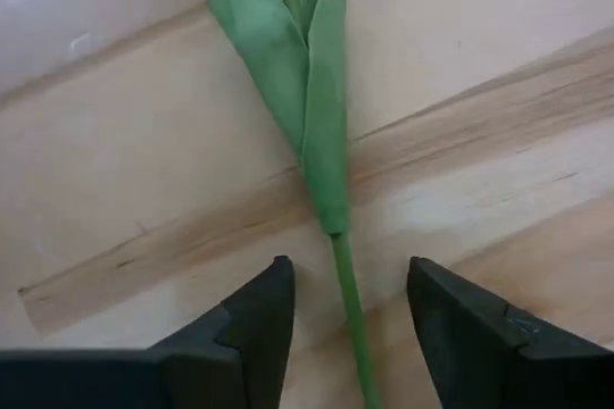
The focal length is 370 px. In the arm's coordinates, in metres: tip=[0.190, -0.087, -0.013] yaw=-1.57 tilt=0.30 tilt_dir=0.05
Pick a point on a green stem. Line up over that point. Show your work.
Green stem: pixel (340, 239)
Going straight down, the gripper lands at: (353, 272)
Gap right in the image ≈ -0.004 m
Gap up in the image ≈ 0.010 m
Image right, in the arm's axes = (cos(yaw), sin(yaw)) = (cos(-1.57), sin(-1.57)) = (0.001, -1.000)
Image up, in the arm's axes = (-sin(yaw), cos(yaw)) = (1.000, 0.001)
Move = gap right × image right + gap up × image up = -0.004 × (0.001, -1.000) + 0.010 × (1.000, 0.001) = (0.010, 0.004) m
Target = tip + move = (0.190, -0.087) + (0.010, 0.004) = (0.200, -0.083) m
Length of the move = √(0.010² + 0.004²) = 0.011 m
Already lined up (within 0.02 m)? 0.011 < 0.02, so yes
